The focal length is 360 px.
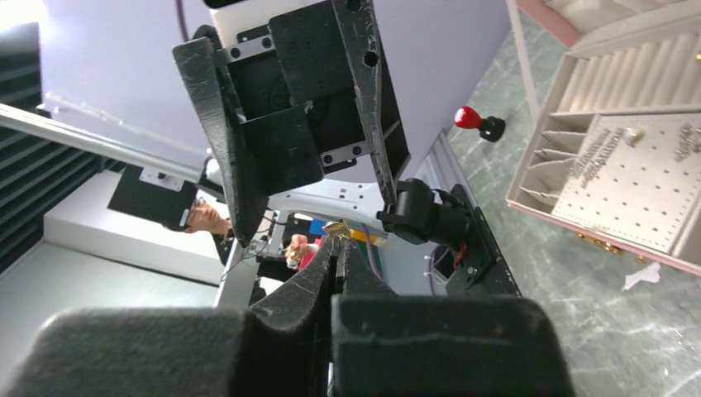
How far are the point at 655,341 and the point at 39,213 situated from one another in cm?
418.8

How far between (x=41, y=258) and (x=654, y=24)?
4.18 metres

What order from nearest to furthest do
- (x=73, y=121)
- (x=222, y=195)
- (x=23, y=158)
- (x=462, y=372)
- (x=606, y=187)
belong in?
(x=462, y=372) < (x=606, y=187) < (x=222, y=195) < (x=73, y=121) < (x=23, y=158)

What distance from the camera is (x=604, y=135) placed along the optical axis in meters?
0.30

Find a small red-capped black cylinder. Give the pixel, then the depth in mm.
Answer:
(478, 121), 576 mm

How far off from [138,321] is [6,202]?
153.36 inches

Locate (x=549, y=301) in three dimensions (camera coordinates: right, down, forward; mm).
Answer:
(213, 116, 395)

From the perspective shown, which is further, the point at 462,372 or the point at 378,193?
the point at 378,193

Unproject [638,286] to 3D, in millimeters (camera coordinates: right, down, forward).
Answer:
(246, 78, 310)

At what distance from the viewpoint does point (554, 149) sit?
0.37 metres

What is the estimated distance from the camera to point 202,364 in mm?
30

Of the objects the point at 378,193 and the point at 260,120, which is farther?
the point at 378,193

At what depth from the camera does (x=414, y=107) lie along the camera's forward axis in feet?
2.52

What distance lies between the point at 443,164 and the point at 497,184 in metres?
0.20

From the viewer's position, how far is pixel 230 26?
0.20 m

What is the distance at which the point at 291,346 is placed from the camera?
0.160 feet

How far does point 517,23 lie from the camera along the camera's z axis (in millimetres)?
348

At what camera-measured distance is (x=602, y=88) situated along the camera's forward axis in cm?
32.8
